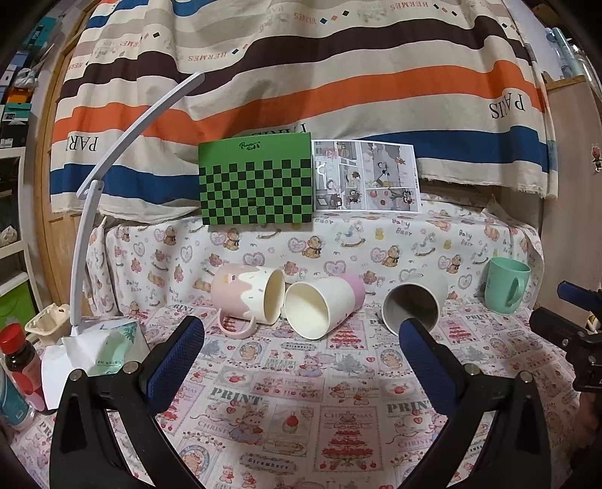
> What's the range from the camera to the green checkered box @ 256,184?
32.1 cm
> Compute the depth of the pink-and-cream mug @ 248,293 in camera coordinates.
29.7 cm
> At what distance from the camera does the grey cup @ 414,301 appear?
34.6 cm
> Give the depth of the comic sheet @ 367,175 relative to the camera.
43.3 cm
> So how far is the spot at 389,87 from the pink-and-cream mug @ 248,293?
48.8 cm
